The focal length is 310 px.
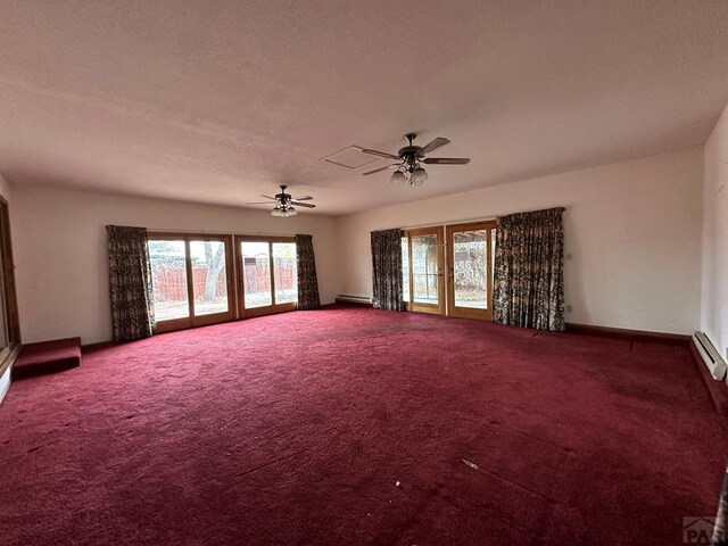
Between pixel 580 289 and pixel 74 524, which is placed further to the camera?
pixel 580 289

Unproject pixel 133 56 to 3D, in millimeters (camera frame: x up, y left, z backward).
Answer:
(1337, 1421, -1890)

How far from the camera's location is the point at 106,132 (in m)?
2.91

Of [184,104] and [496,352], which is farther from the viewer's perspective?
[496,352]

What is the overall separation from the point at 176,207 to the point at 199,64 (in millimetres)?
4902

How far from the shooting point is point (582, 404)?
2.64 meters

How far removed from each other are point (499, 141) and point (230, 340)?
16.2ft

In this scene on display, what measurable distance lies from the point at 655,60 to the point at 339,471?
3.47 meters

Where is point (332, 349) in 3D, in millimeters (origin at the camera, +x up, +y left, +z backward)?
(-1118, 456, -4461)

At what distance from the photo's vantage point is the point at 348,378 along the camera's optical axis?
11.1ft

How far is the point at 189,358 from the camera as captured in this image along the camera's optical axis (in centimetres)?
427

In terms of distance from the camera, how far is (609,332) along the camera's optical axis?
466cm

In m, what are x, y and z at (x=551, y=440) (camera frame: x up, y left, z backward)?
(-1.17, -1.31, -2.14)

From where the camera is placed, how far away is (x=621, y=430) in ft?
7.36

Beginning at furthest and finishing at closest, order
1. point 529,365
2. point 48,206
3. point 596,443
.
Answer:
point 48,206 > point 529,365 > point 596,443

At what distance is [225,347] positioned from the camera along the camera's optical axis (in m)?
4.78

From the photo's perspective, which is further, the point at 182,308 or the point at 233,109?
the point at 182,308

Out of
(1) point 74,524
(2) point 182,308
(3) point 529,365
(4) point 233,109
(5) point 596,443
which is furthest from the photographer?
(2) point 182,308

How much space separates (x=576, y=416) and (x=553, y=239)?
3.38 meters

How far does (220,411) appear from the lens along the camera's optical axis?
275 cm

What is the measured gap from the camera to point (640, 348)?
4.04 metres

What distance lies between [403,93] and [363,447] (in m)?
2.66

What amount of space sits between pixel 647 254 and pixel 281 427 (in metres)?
5.23
